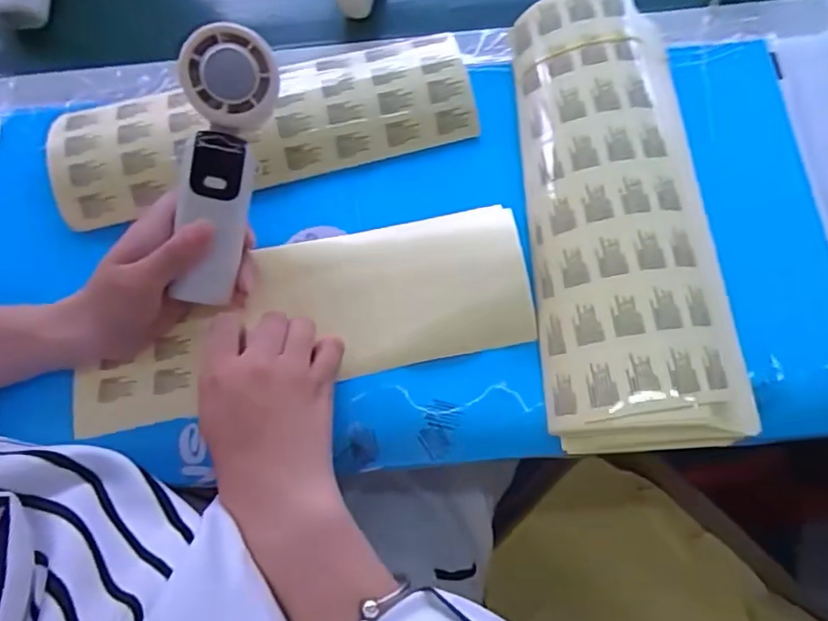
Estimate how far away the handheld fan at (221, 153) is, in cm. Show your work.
Edges: (232, 23), (219, 306)
Real size ≈ 17.9 cm
Size in the image = sqrt((232 - 219)^2 + (306 - 23)^2) = 283 px
Focal length ≈ 560 px
Distance = focal length * real size / size in the image = 560 * 17.9 / 283 = 35.4 cm
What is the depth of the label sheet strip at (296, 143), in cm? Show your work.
Edges: (49, 179), (469, 82)
Real size ≈ 32.0 cm
Size in the image = sqrt((469 - 49)^2 + (179 - 82)^2) = 431 px
Distance = focal length * real size / size in the image = 560 * 32.0 / 431 = 41.6 cm
